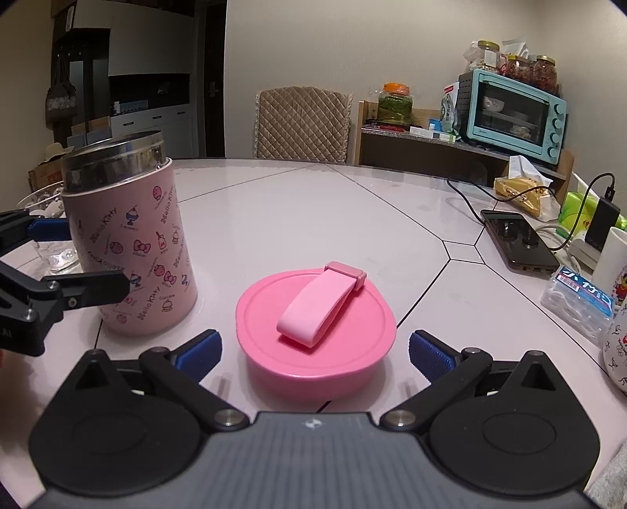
Q: hey which is further back, the point at (262,210) or the point at (154,380)
A: point at (262,210)
Q: Depth to the point at (155,332), please. [centimetres]
A: 18.5
Q: Compute the depth of the point at (325,73) in camera coordinates. [centimetres]
A: 114.7
Q: is the point at (393,302) behind the point at (220,69) depth-wise
A: no
Q: What is the depth value of the point at (501,154) (centimetres)?
A: 85.9
